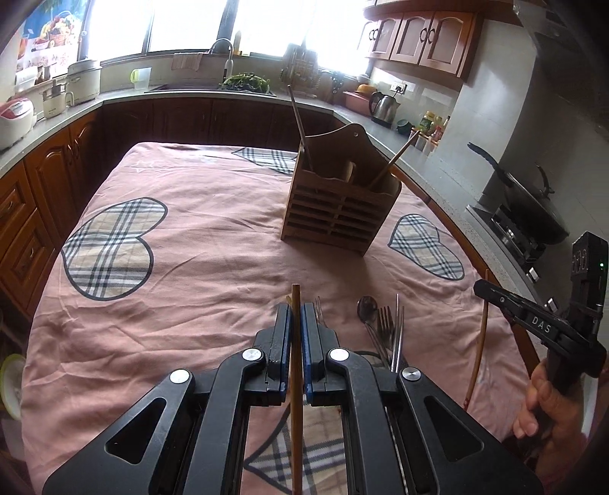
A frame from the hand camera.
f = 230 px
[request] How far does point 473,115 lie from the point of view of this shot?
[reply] 0.651 meters.
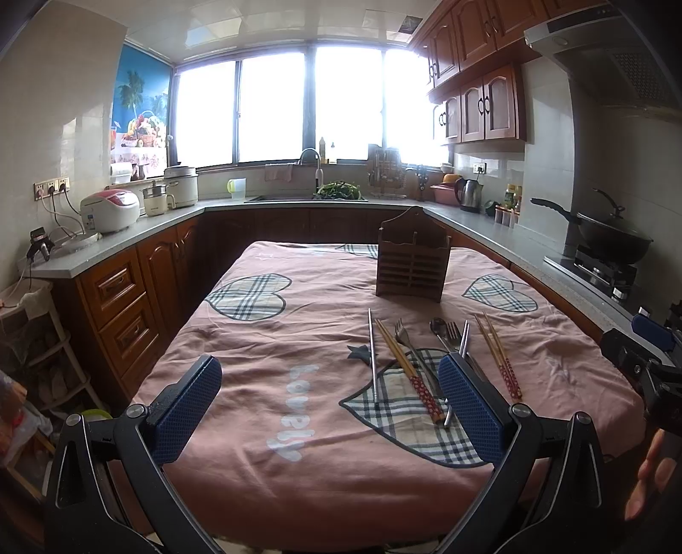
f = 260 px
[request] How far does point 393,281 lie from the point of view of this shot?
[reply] 0.529 meters.
